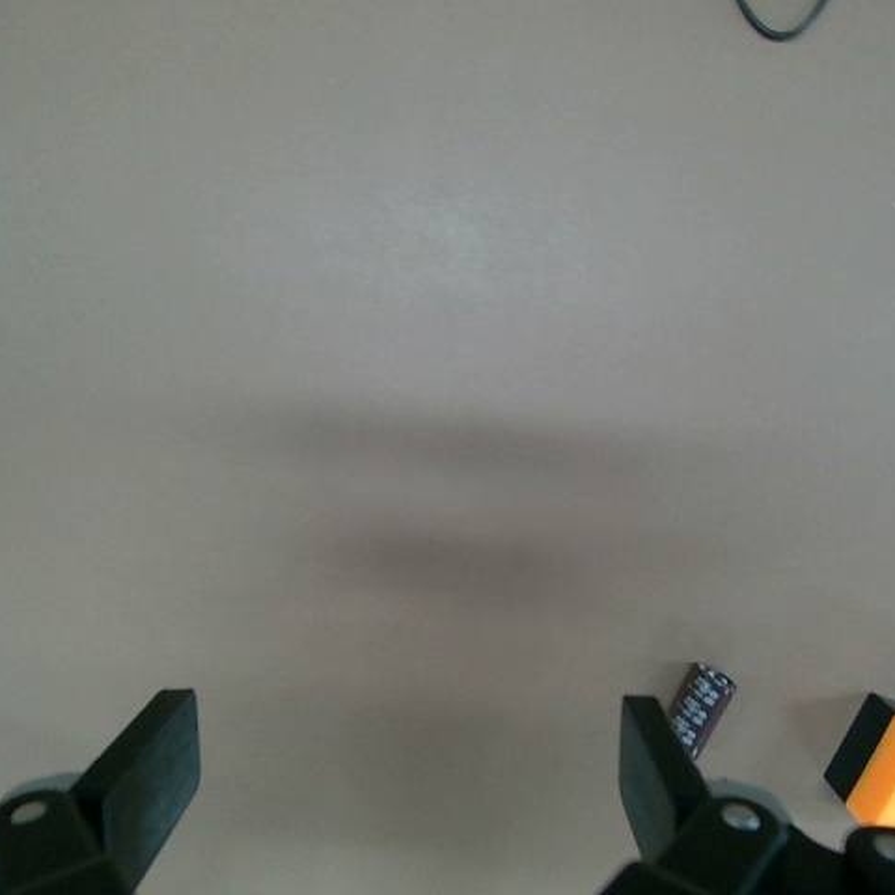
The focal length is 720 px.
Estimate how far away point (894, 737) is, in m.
0.487
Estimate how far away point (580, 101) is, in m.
0.454
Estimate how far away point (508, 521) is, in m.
0.499
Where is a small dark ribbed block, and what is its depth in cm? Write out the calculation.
Position in the image: (705, 705)
Endpoints: (674, 696), (717, 721)
Span in the image = √((717 - 674)² + (721 - 696)²) = 50 px
Real span ≈ 3.3 cm
Distance from the camera = focal length × real span / span in the image = 720 × 3.3 / 50 = 47.5 cm
